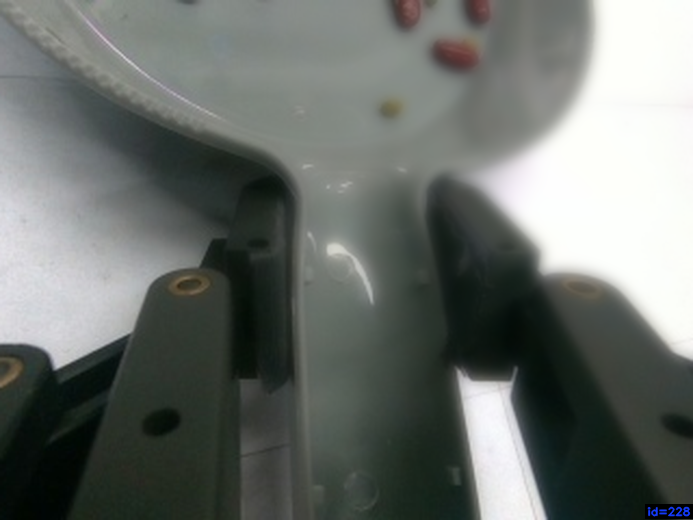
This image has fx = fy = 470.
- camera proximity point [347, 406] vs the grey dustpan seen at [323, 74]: point [347, 406]
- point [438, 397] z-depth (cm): 8.7
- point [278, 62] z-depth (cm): 12.5
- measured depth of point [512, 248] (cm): 8.2
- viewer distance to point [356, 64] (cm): 13.6
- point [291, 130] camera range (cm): 12.1
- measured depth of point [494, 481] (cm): 12.0
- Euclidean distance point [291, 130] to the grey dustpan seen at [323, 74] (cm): 2.2
